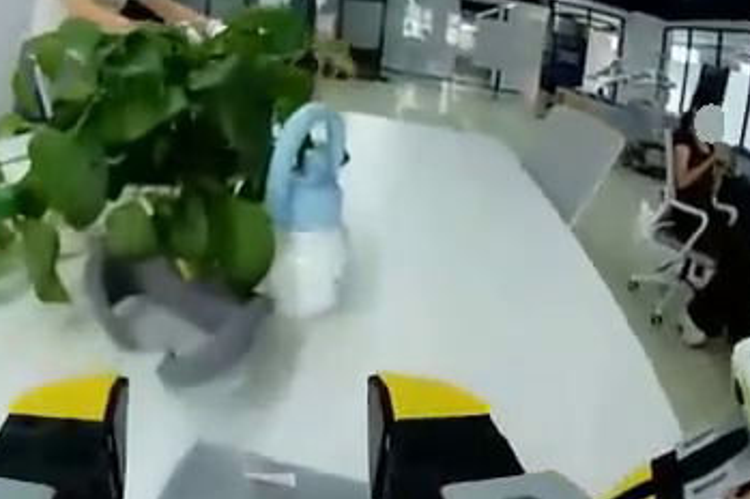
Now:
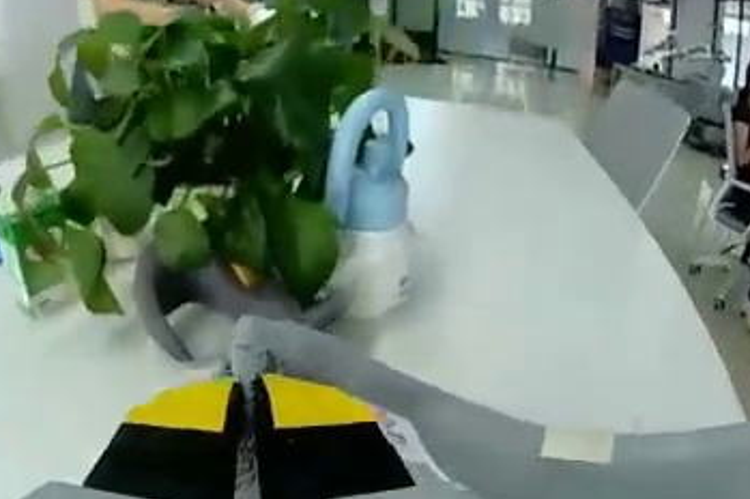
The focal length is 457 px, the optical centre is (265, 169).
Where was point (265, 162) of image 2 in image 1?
[210, 165]
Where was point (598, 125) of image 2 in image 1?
[536, 146]
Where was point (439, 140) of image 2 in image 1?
[379, 154]
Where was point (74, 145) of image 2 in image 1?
[31, 141]
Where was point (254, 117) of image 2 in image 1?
[201, 123]
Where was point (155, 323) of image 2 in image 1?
[103, 313]
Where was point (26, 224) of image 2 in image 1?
out of view
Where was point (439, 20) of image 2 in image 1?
[385, 38]
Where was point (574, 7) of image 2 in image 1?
[521, 31]
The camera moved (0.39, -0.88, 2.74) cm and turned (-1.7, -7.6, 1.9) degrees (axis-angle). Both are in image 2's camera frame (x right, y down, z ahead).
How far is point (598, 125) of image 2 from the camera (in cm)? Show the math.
Match in image 1: (536, 146)
Lens distortion: too large to triangulate
Estimated depth ≈ 94.5 cm
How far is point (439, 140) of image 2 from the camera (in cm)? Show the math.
Match in image 1: (379, 154)
Lens distortion: too large to triangulate
Estimated depth ≈ 96.1 cm
